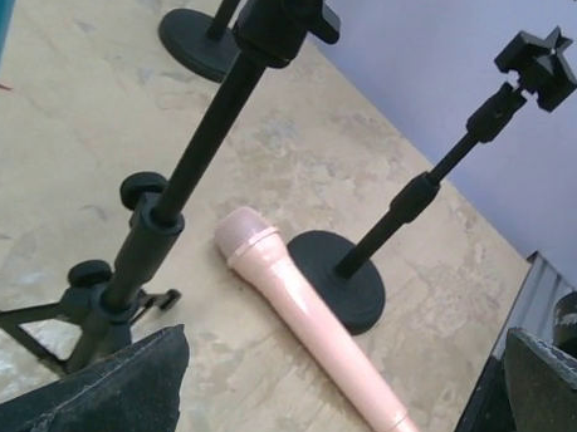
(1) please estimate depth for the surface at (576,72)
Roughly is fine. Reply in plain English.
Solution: Roughly 649 millimeters.
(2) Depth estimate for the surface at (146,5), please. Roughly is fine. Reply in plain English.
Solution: About 654 millimeters.
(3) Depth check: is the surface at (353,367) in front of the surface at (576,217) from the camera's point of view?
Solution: Yes
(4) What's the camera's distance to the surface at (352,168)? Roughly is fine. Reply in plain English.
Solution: The depth is 657 millimeters.
